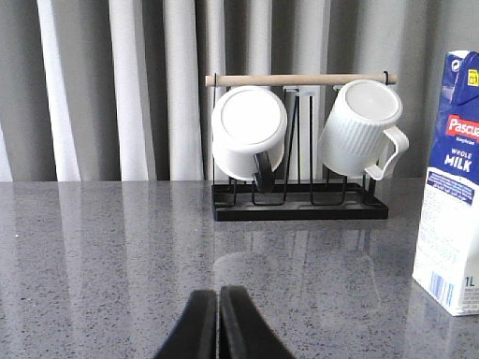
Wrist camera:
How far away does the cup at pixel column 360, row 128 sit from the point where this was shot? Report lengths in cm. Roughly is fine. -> It's roughly 52 cm from the lens.
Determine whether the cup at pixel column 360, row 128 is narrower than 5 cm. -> No
